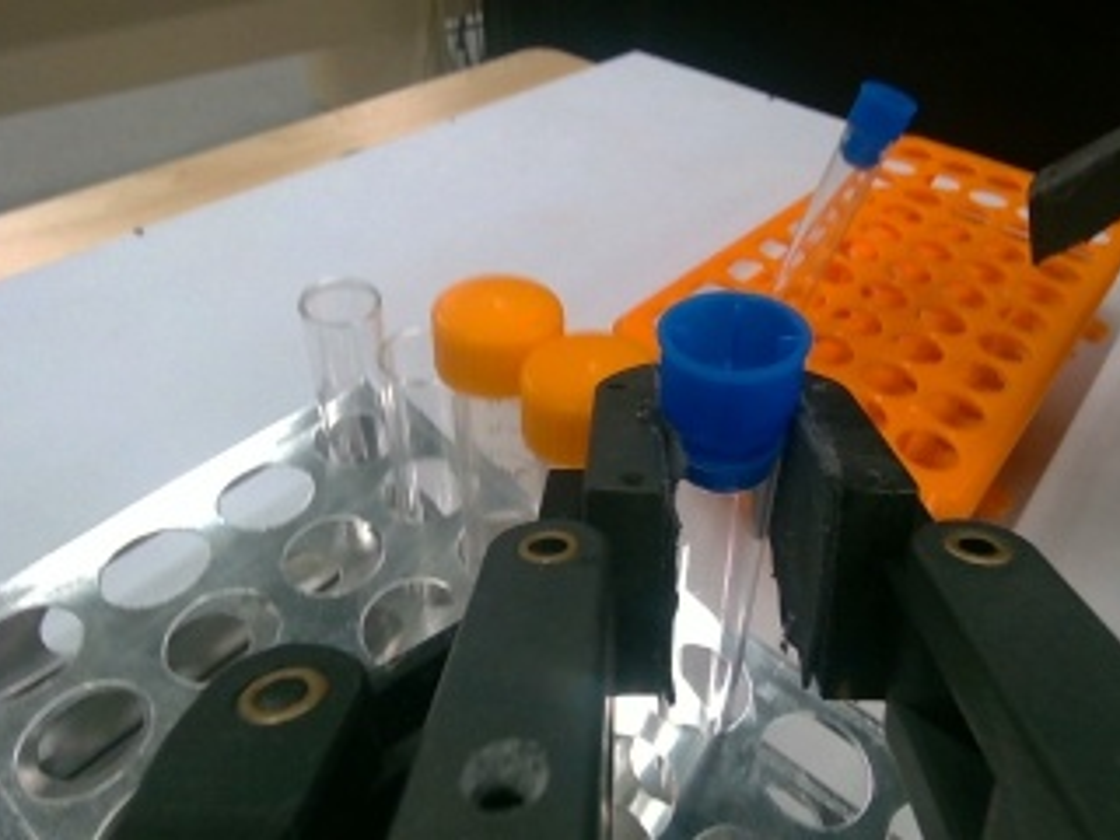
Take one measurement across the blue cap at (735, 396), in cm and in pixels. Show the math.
Actual size ~ 2.4 cm
Edges: (735, 292), (735, 488)
Size in pixels = 488 - 292 = 196 px
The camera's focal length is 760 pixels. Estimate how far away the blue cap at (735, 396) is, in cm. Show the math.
Depth = focal length * actual size / size in pixels = 760 * 2.4 / 196 = 9.3 cm
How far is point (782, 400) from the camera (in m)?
0.086
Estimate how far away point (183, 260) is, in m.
0.345
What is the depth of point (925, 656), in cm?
7.3
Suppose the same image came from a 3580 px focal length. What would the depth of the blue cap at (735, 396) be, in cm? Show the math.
Depth = focal length * actual size / size in pixels = 3580 * 2.4 / 196 = 43.8 cm
